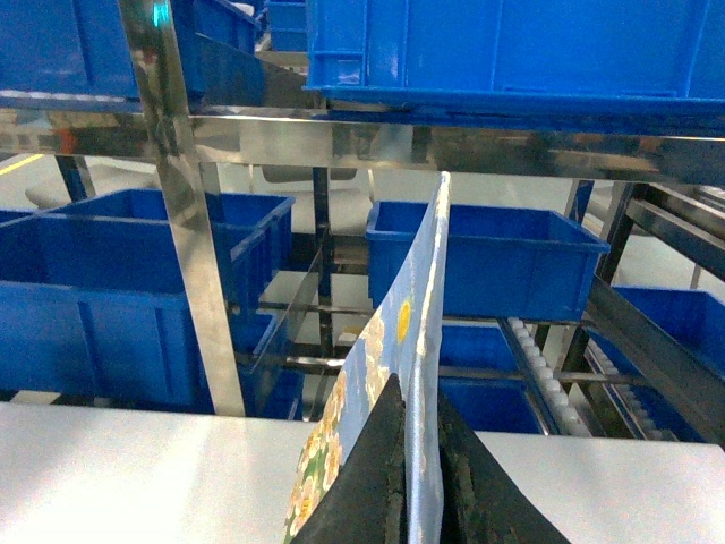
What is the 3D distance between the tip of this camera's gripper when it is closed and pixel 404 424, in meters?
0.021

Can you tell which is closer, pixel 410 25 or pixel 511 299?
pixel 410 25

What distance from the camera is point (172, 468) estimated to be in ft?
1.576

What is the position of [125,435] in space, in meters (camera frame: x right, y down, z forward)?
(-0.276, 0.171, 0.510)

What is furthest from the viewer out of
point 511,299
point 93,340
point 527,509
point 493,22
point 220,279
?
point 511,299

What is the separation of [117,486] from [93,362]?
200mm

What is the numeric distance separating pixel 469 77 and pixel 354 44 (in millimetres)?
86

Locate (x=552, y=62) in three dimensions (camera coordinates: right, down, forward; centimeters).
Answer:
(13.0, -15.9, 32.3)

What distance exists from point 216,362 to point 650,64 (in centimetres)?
46.8

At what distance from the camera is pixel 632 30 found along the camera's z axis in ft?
1.026

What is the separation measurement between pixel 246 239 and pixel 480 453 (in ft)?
2.520

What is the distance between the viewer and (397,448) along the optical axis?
0.074 m

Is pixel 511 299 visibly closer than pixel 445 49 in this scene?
No

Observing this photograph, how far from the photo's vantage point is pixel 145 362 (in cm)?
59.4

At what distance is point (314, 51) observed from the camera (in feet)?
1.075

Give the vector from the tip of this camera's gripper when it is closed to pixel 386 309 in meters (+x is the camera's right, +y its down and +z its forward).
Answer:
(-0.004, -0.014, 0.046)

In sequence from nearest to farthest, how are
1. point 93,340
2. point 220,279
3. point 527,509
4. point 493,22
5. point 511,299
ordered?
point 527,509
point 493,22
point 220,279
point 93,340
point 511,299

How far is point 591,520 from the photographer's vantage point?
1.443 feet

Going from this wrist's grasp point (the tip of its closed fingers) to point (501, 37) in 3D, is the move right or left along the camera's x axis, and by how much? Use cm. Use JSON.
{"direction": "right", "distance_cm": 8.3}

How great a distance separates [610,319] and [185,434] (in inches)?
33.20

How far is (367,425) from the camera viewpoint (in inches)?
3.14

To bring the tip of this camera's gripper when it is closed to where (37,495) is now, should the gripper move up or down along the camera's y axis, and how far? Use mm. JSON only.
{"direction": "down", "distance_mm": 190}

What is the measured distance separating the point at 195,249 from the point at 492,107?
0.923 ft

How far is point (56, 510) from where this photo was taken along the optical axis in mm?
446

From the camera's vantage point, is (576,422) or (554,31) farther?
(576,422)

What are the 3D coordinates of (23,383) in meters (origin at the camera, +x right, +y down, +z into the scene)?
(-0.481, 0.138, 0.628)

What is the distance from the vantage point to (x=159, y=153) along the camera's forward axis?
0.365 meters
